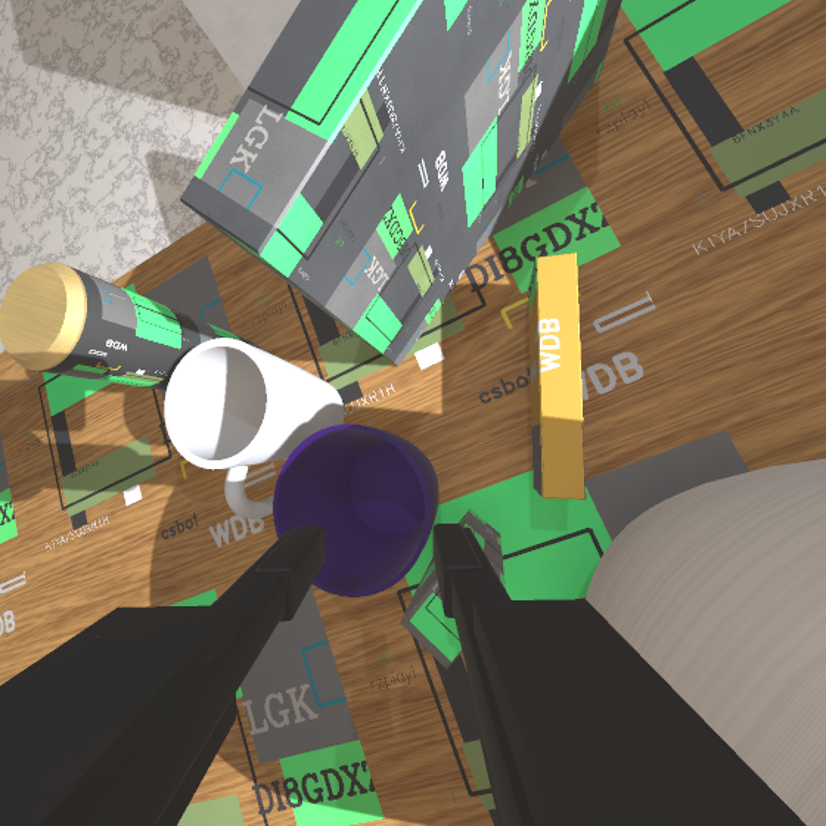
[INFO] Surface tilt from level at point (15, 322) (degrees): 0°
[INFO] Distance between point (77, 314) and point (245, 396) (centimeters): 9.5 cm
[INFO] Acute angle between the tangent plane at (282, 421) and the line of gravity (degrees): 1°
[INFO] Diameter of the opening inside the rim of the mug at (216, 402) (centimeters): 6.1 cm
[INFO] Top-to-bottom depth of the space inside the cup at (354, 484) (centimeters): 7.4 cm
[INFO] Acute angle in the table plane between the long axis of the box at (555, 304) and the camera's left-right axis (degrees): 90°
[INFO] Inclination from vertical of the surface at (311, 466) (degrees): 4°
